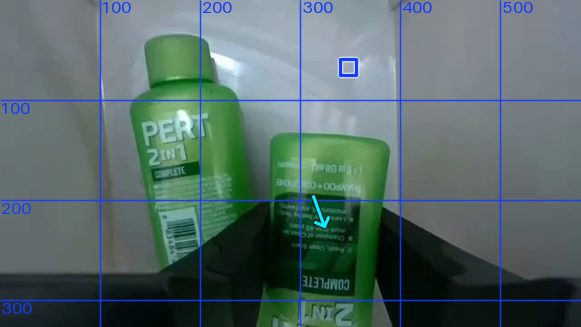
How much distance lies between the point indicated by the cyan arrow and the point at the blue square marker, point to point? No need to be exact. 8 centimetres.
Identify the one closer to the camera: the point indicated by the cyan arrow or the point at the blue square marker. The point indicated by the cyan arrow.
